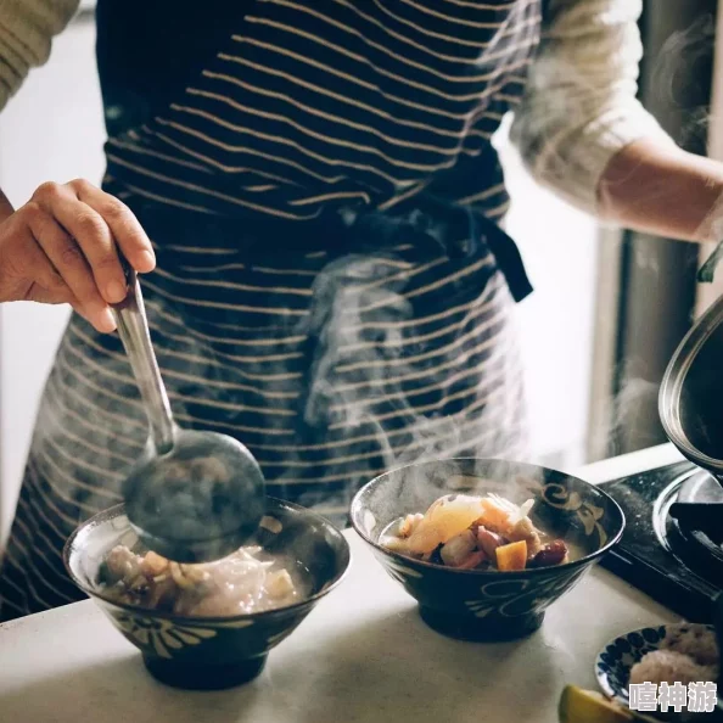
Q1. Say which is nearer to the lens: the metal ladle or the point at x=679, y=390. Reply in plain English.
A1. Looking at the metal ladle and the point at x=679, y=390, the camera sits closer to the metal ladle.

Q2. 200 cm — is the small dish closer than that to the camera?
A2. Yes

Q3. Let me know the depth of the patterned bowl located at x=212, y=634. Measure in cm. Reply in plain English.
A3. From the look of it, the patterned bowl located at x=212, y=634 is 80.9 cm from the camera.

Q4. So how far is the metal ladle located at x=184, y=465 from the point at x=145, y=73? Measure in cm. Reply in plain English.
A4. A string stretched from the metal ladle located at x=184, y=465 to the point at x=145, y=73 would measure 38.3 cm.

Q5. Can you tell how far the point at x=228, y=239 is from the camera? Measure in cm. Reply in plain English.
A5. The point at x=228, y=239 has a depth from the camera of 111.6 cm.

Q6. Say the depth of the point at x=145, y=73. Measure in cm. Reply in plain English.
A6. The camera is separated from the point at x=145, y=73 by 109.5 cm.

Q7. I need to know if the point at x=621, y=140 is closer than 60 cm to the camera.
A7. No

